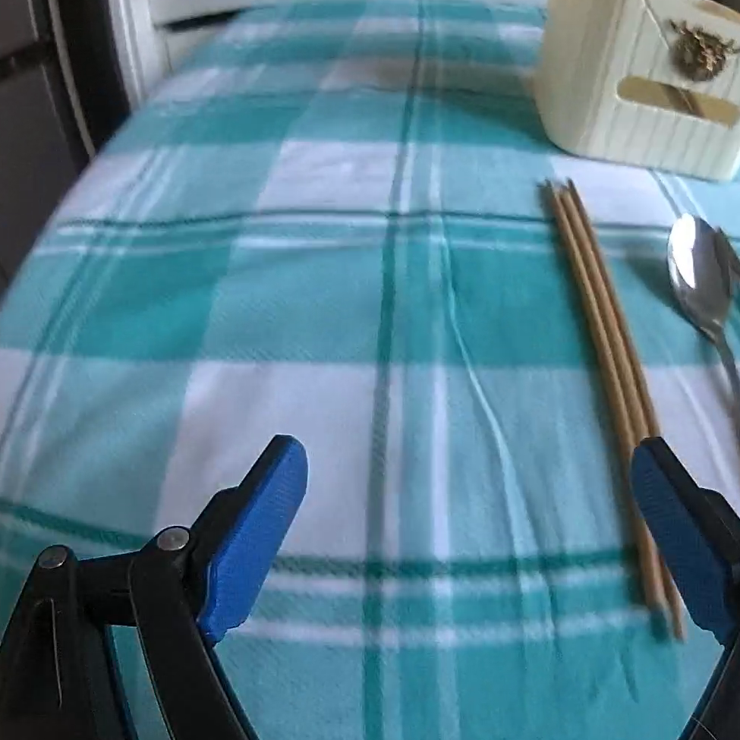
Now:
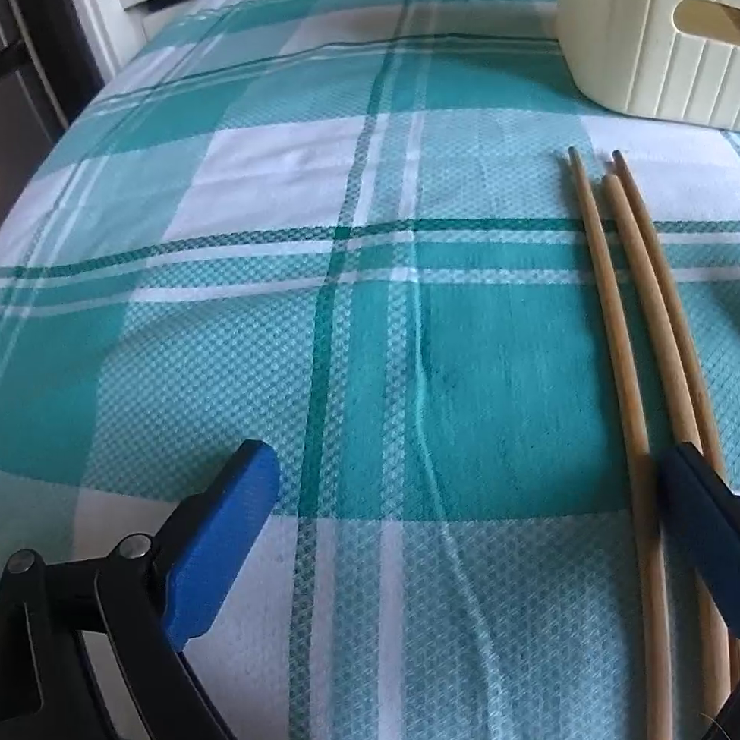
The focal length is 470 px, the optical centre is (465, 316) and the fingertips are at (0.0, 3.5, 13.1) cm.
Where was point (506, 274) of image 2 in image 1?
[501, 245]
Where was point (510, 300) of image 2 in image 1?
[504, 258]
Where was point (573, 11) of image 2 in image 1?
[547, 82]
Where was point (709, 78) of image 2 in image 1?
[641, 132]
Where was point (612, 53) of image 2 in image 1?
[572, 114]
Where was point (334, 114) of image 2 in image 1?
[376, 140]
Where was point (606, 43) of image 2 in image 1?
[568, 106]
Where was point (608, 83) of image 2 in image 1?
[569, 134]
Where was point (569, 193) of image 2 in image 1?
[542, 202]
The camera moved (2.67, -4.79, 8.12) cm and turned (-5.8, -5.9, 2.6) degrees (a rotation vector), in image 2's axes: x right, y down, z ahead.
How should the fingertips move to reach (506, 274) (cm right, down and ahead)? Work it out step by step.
Match in image 1: (501, 245)
Lens distortion: small
Corrected for the turn = (501, 245) rotated by (5.8, 5.9, -2.6) degrees = (547, 191)
Parallax in y = 191 - 274 = -83 px
Pixels from centre = 191 - 316 = -125 px
Depth = (focal length × move down - pixels from centre × move ahead) / parallax = (470 × (-4.79) - (-125) × 8.12) / (-83) = (-2251.3 - (-1015)) / (-83) = -1236.3 / (-83) = 14.9 cm
Right of the camera = (x - centre x) × depth / focal length = (506 - 465) × 14.9 / 470 = 1.3 cm
Down from the camera = (y - centre y) × depth / focal length = (274 - 316) × 14.9 / 470 = -1.3 cm
Offset = (right, down, depth) - fingertips = (1.3, -1.3, 14.9) - (0.0, 3.5, 13.1) = (1.3, -4.8, 1.8) cm
Between the fingers? no
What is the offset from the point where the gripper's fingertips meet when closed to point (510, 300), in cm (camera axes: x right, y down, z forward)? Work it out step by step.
Match in image 1: (504, 258)
Lens distortion: small
Corrected for the turn = (504, 258) rotated by (5.8, 5.9, -2.6) degrees = (551, 205)
Parallax in y = 205 - 300 = -95 px
Pixels from centre = 205 - 316 = -111 px
Depth = (focal length × move down - pixels from centre × move ahead) / parallax = (470 × (-4.79) - (-111) × 8.12) / (-95) = (-2251.3 - (-901.32)) / (-95) = -1349.98 / (-95) = 14.2 cm
Right of the camera = (x - centre x) × depth / focal length = (510 - 465) × 14.2 / 470 = 1.4 cm
Down from the camera = (y - centre y) × depth / focal length = (300 - 316) × 14.2 / 470 = -0.5 cm
Offset = (right, down, depth) - fingertips = (1.4, -0.5, 14.2) - (0.0, 3.5, 13.1) = (1.4, -4.0, 1.1) cm
Between the fingers? no
